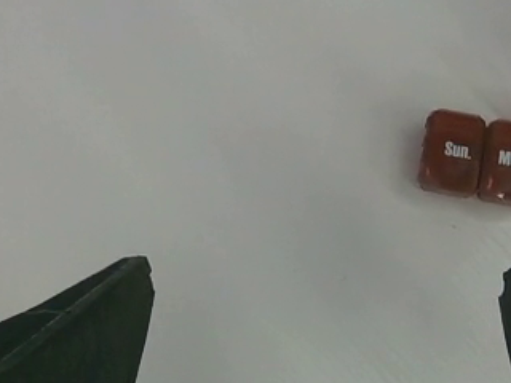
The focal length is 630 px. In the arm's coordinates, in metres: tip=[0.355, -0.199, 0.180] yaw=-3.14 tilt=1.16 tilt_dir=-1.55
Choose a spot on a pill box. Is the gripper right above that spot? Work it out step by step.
Pill box: at (499, 161)
Going straight down, the gripper lands at: (342, 333)
Gap right in the picture ≈ 0.076 m
Gap up in the picture ≈ 0.077 m
Picture right, in the arm's axes = (cos(yaw), sin(yaw)) = (cos(-3.14), sin(-3.14)) = (-1.000, -0.002)
Picture up, in the arm's axes = (-sin(yaw), cos(yaw)) = (0.002, -1.000)
Move = gap right × picture right + gap up × picture up = 0.076 × (-1.000, -0.002) + 0.077 × (0.002, -1.000) = (-0.076, -0.077) m
New position = tip + move = (0.355, -0.199) + (-0.076, -0.077) = (0.279, -0.276) m
Distance to move = √((-0.076)² + (-0.077)²) = 0.108 m
Lined up (within 0.02 m)? 0.108 ≥ 0.02, so no
